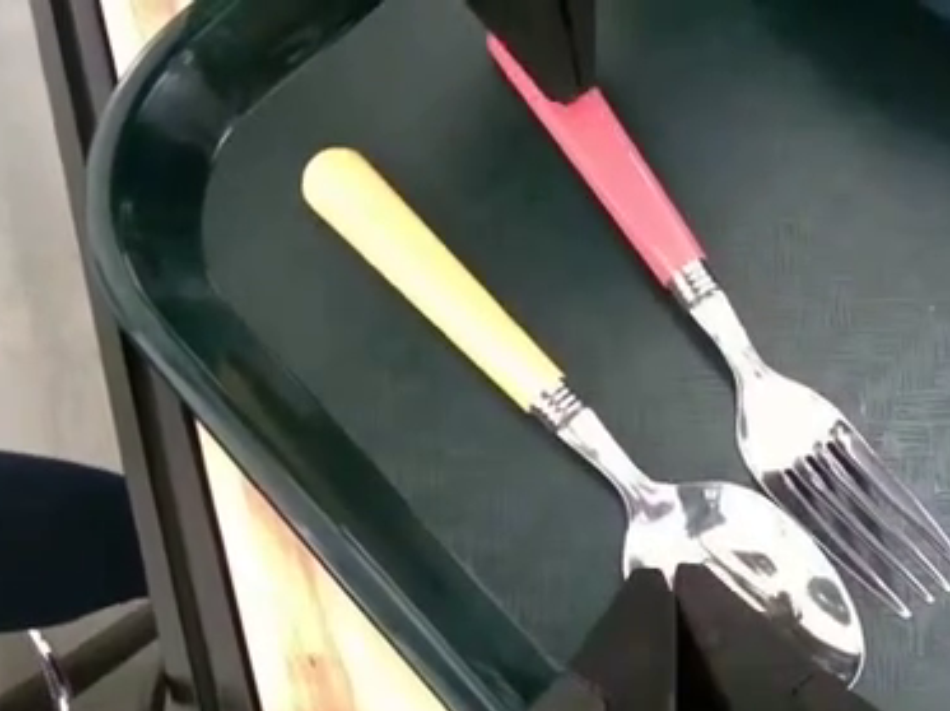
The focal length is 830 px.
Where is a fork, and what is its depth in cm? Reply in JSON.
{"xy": [818, 470], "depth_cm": 20.3}
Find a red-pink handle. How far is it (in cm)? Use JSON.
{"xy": [587, 131], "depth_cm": 22.3}
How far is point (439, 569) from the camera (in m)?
0.20
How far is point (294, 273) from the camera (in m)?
0.23
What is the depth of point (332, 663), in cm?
20.3
